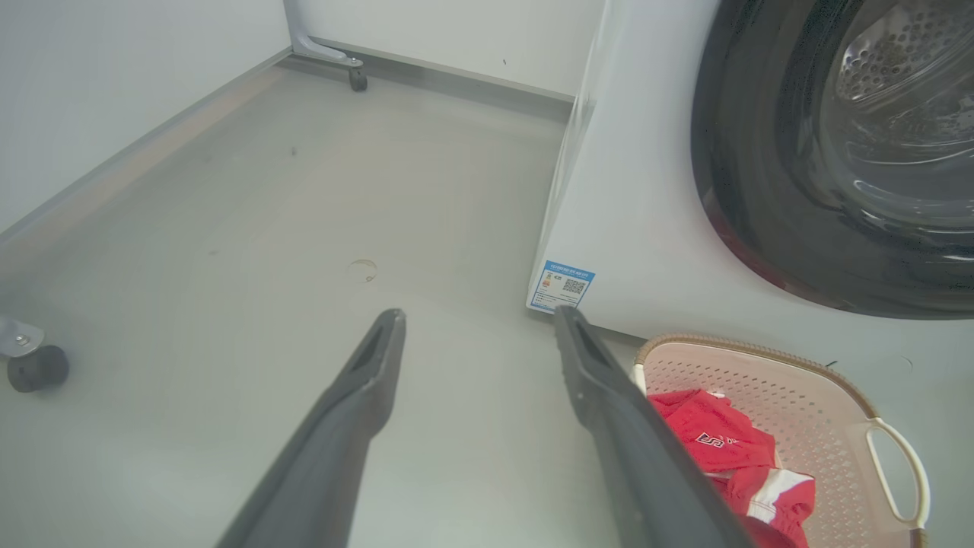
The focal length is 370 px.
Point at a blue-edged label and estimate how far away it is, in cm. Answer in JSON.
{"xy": [559, 290], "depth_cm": 54.0}
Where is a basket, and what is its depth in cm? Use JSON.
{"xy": [803, 404], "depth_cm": 46.4}
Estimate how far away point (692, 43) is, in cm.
27.6
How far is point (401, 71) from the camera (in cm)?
106.5
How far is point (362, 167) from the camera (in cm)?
81.2
